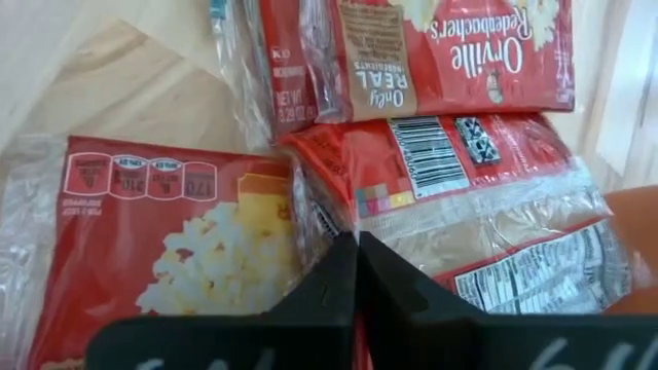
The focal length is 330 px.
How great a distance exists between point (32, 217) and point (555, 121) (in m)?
0.272

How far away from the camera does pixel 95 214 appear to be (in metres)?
0.105

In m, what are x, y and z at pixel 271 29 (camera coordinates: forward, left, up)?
(0.124, 0.021, 0.058)

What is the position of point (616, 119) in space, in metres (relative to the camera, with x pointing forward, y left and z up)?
(0.253, -0.221, 0.051)

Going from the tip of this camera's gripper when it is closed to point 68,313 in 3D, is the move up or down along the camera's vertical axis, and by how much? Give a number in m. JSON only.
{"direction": "down", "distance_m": 0.020}

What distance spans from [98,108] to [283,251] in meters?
0.079

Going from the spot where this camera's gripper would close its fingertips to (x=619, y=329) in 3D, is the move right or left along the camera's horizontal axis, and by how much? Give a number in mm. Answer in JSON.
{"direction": "right", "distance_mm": 21}

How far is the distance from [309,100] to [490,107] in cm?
7.9

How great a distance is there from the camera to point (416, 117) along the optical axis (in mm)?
136

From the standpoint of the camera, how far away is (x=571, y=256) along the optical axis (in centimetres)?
15.1

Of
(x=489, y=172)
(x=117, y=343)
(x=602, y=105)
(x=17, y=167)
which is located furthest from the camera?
(x=602, y=105)

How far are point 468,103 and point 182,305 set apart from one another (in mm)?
134

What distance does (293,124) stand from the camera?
0.415 feet

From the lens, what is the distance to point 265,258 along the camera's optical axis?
0.410 ft

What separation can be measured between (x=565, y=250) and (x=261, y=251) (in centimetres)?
13.5

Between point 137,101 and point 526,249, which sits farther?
point 526,249

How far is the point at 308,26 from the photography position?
0.123 metres

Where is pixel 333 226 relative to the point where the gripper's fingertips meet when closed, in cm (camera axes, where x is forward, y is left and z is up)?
(0.7, 0.8, 0.5)

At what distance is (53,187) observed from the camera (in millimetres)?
102

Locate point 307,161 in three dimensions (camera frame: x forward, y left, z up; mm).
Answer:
(120, 7, 9)

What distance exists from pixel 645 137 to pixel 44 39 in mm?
386

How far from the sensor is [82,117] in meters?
0.106

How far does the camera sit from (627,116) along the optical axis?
0.261 metres

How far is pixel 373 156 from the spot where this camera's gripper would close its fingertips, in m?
0.034

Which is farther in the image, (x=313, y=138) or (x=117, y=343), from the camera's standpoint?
(x=313, y=138)

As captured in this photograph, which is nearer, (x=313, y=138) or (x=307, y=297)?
(x=307, y=297)

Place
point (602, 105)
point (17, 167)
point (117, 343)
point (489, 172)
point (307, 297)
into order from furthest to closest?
point (602, 105) → point (489, 172) → point (17, 167) → point (307, 297) → point (117, 343)
